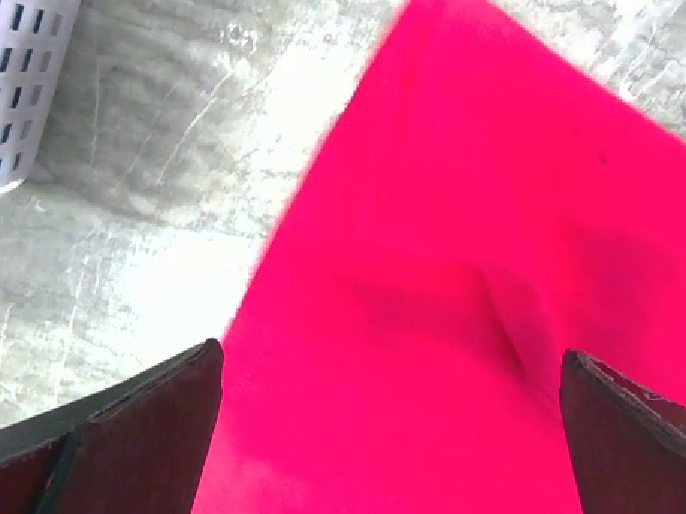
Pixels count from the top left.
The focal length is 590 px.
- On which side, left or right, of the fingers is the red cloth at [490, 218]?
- Right
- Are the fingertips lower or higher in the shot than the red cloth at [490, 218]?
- Lower
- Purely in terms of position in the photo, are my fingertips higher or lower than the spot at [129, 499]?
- Higher
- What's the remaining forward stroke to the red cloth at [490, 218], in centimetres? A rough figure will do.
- Around 6 centimetres
